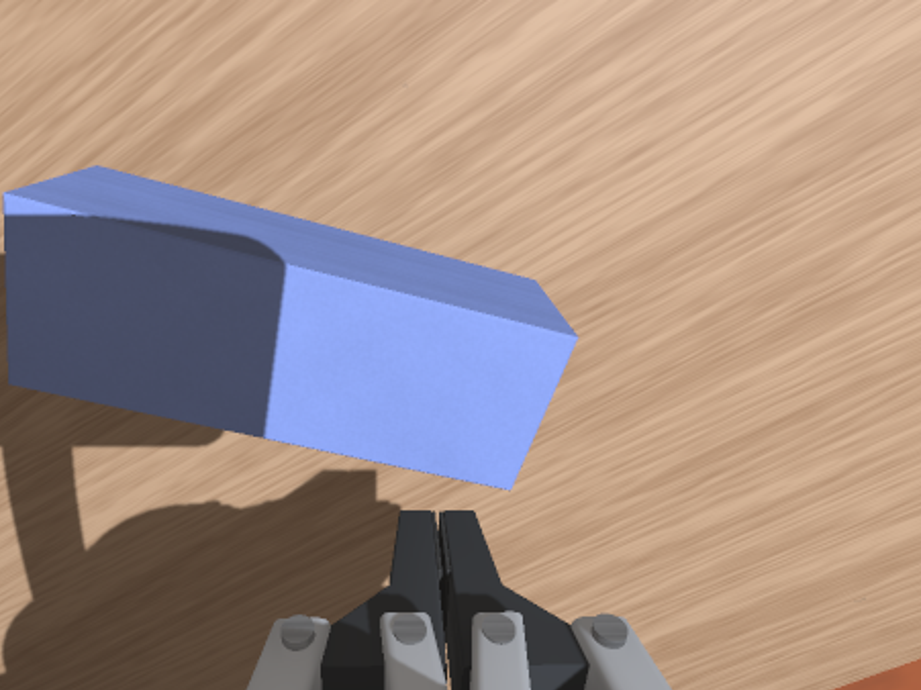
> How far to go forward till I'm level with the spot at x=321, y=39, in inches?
1.5 in
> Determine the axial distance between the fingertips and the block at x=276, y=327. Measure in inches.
0.2 in
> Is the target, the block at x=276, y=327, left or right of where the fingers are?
left
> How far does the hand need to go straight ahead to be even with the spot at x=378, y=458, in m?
0.006 m
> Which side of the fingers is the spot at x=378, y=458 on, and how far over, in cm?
1.0 cm to the left
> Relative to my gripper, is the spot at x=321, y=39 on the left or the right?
left
